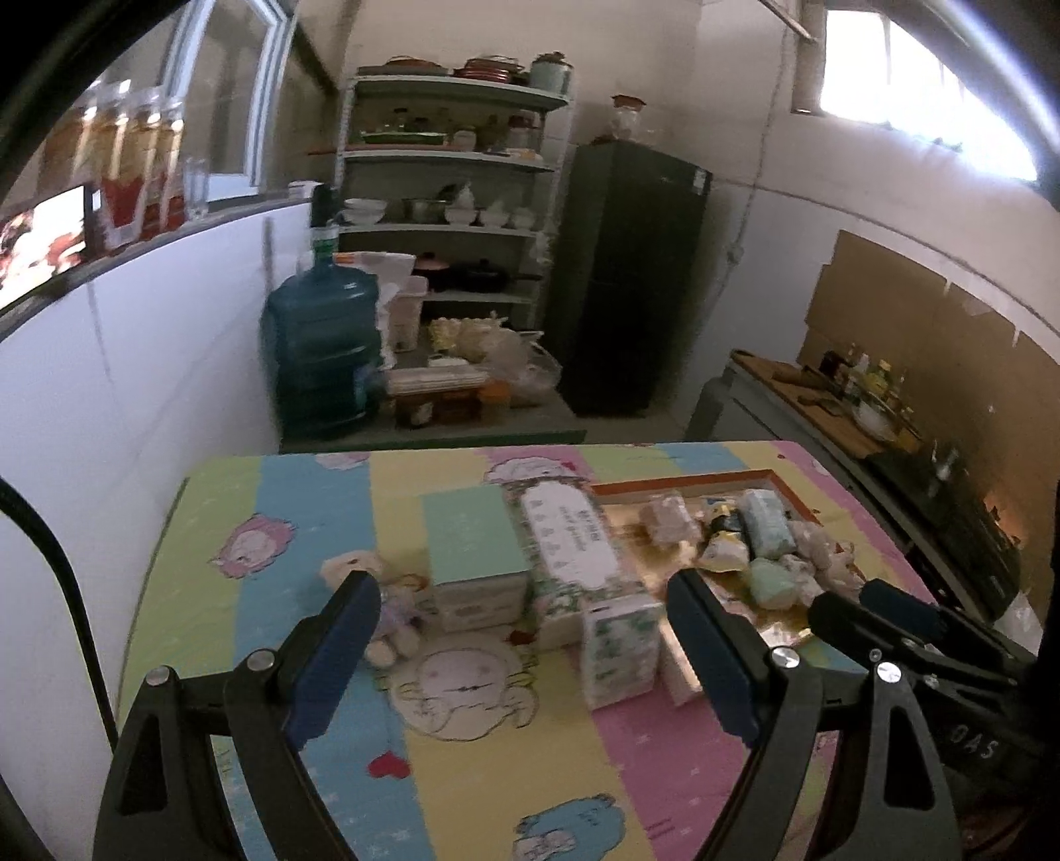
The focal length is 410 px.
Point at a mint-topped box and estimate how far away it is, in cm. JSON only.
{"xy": [480, 566], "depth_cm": 26.1}
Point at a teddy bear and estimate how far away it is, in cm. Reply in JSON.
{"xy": [395, 638], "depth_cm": 25.2}
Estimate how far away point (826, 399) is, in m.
1.078
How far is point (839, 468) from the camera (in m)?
0.869
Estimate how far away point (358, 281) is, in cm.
79.2
